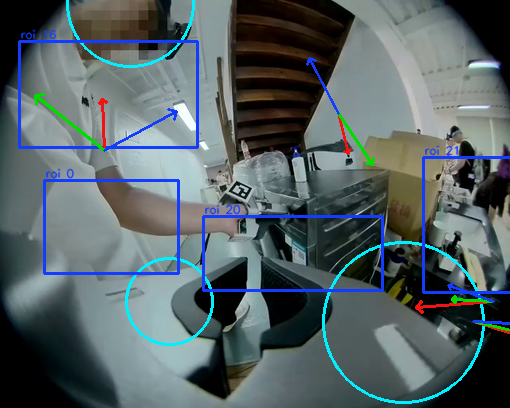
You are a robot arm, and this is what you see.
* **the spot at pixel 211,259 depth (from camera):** 5 ft.
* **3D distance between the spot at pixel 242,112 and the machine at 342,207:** 5 ft.
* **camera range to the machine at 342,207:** 1 ft.
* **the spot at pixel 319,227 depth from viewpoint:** 1 ft.
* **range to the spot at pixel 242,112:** 4 ft.
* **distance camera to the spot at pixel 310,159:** 4 ft.
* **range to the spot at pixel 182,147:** 10 ft.
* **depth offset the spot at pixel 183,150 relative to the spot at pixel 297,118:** 4 ft.
